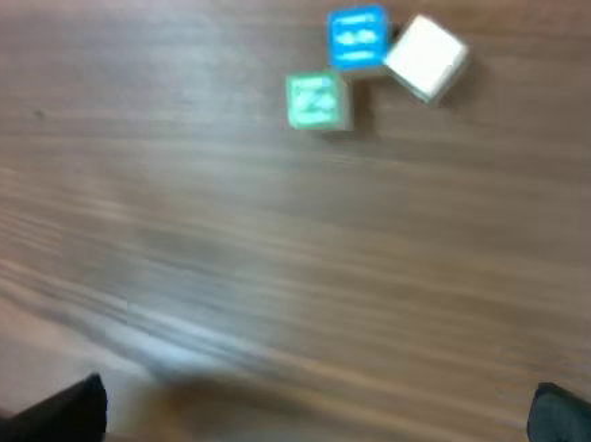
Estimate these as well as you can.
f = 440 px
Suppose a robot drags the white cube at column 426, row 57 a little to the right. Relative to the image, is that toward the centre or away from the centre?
away from the centre
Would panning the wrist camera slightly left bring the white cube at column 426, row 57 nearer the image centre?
no
